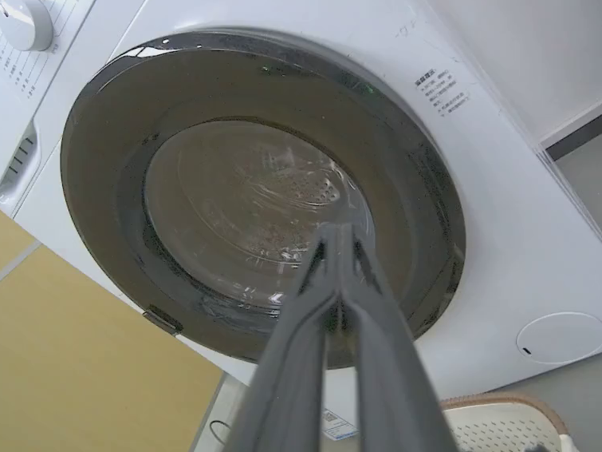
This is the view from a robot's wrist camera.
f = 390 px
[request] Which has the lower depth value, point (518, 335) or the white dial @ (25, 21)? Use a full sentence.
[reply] Between point (518, 335) and the white dial @ (25, 21), the one that comes first in depth is the white dial @ (25, 21).
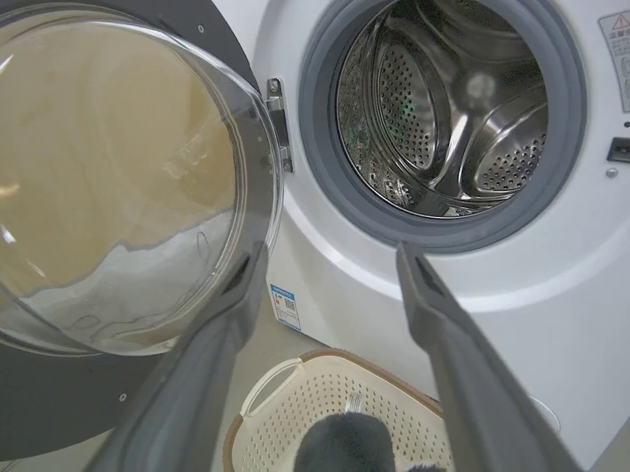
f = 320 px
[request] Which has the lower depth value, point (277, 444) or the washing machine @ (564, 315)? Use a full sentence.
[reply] Between point (277, 444) and the washing machine @ (564, 315), the one that comes first in depth is the washing machine @ (564, 315).
